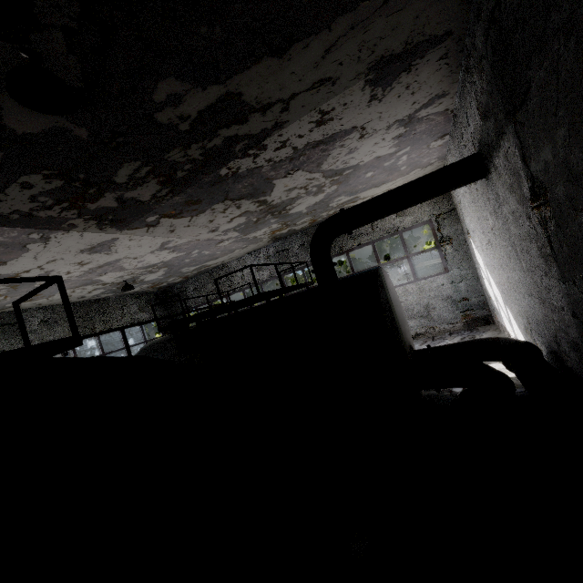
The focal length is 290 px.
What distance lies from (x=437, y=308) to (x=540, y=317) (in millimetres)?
7462

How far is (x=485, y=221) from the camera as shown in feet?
25.7

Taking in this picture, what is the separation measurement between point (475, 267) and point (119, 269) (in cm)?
1482

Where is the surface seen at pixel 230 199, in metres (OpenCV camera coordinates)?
(-1.76, -2.66, 8.48)

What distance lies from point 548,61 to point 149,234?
30.8ft

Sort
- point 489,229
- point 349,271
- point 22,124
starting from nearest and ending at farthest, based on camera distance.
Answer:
point 22,124 → point 489,229 → point 349,271

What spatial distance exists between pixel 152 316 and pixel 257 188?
14.2 m

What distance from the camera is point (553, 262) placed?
173 inches

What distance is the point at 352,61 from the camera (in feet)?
15.1

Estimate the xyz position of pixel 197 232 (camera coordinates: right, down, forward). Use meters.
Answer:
(-3.37, -2.10, 10.42)

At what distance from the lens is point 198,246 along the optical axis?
12.2 metres

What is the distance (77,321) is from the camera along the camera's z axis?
15.1 meters

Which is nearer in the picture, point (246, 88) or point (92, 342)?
point (246, 88)

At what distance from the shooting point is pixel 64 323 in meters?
14.5

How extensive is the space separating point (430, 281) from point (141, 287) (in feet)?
50.7

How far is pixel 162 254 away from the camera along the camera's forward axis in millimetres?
11750

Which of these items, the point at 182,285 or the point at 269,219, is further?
the point at 182,285

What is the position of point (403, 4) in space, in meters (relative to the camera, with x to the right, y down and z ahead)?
(1.48, -3.81, 3.86)

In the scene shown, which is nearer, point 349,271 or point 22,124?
point 22,124

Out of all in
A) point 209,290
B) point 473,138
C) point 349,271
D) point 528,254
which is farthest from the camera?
point 349,271

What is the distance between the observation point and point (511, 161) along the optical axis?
4719 mm

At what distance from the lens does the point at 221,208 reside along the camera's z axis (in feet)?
29.1

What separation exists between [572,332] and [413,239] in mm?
46592
